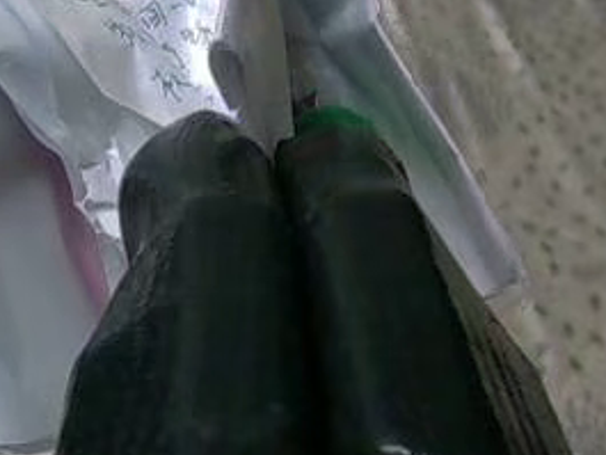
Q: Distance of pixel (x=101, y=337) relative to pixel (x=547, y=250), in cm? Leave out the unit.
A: 50.6
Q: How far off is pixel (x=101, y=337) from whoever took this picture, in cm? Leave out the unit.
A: 6.7
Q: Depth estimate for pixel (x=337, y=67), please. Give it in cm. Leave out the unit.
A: 13.0
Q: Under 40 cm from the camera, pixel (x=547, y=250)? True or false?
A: false
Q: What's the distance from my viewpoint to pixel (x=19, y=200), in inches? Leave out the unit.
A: 5.1
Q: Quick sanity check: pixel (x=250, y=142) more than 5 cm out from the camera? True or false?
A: true
